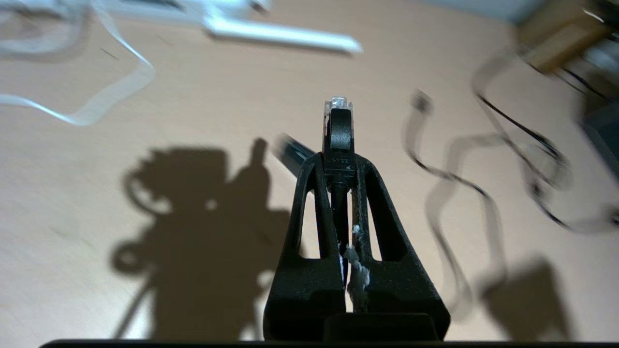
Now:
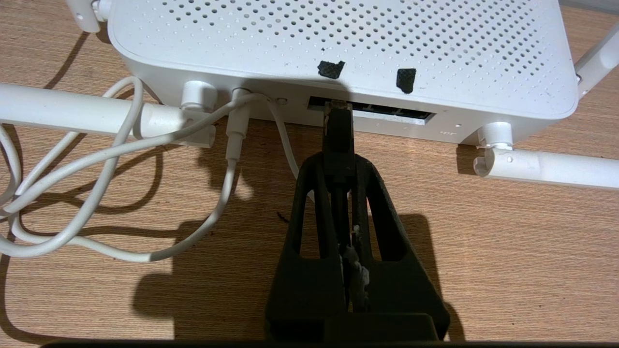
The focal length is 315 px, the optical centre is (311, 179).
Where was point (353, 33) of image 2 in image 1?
out of view
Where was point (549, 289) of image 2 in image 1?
[262, 103]
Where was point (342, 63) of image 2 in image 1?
out of view
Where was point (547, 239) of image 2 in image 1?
[264, 84]
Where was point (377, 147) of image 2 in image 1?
[176, 45]
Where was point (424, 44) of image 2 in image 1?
out of view
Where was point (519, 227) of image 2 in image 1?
[250, 79]
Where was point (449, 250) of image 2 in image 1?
[213, 87]
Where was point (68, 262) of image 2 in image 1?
[9, 86]
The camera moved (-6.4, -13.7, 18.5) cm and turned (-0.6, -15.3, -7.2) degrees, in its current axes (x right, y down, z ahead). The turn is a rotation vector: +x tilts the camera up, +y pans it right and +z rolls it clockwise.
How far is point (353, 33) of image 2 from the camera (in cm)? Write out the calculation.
In image 1: out of view, so can't triangulate
Depth ≈ 12.9 cm
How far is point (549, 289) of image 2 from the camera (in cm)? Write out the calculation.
In image 1: (262, 103)
Lens distortion: small
Without the rotation = (262, 103) rotated by (0.6, 15.3, 7.2) degrees = (357, 99)
Disparity in x = 357 - 549 = -192 px
Pixels from centre = 357 - 311 = 46 px
Depth = (focal length * move right - pixels from centre * move ahead) / disparity = (315 * (-6.4) - 46 * 18.5) / (-192) = (-2016 - 851) / (-192) = -2867 / (-192) = 14.9 cm
